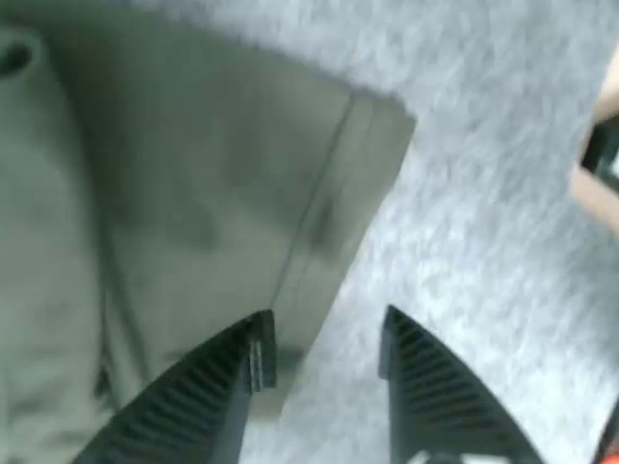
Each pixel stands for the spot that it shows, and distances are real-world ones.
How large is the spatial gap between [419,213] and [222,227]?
0.054 meters

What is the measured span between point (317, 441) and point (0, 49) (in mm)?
157

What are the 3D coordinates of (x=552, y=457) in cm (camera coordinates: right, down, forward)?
(9.7, 9.1, 20.3)

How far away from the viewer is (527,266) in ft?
0.483

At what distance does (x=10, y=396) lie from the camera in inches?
6.04

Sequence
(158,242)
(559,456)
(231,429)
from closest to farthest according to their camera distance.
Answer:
(231,429)
(158,242)
(559,456)

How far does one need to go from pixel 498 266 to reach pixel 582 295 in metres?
0.031

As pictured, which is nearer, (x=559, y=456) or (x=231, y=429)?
(x=231, y=429)

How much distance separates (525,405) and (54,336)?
16.1 centimetres

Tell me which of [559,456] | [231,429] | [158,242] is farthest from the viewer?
[559,456]

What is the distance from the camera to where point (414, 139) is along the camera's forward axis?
0.124m

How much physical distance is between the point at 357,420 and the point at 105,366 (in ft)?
0.291

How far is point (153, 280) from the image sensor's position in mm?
137

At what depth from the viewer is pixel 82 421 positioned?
0.151 meters

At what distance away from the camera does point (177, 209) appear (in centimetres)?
13.6

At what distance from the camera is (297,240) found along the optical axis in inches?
5.53

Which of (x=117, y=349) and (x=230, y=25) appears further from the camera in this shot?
(x=117, y=349)

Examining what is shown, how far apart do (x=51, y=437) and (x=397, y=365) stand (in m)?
0.116

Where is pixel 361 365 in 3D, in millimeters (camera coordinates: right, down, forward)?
(17, 44, 164)

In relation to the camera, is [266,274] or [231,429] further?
[266,274]

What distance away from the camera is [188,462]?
0.268 ft

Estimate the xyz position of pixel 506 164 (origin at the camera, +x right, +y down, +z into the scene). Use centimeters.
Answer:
(5.0, -1.7, 12.9)

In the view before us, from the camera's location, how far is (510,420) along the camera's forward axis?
0.287 feet
